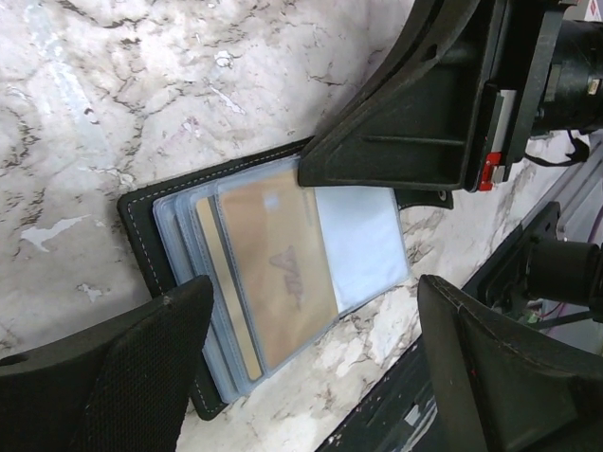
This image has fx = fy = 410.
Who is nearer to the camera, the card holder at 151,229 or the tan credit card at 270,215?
card holder
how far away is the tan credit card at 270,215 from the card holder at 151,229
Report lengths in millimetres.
53
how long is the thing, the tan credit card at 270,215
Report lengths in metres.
0.084
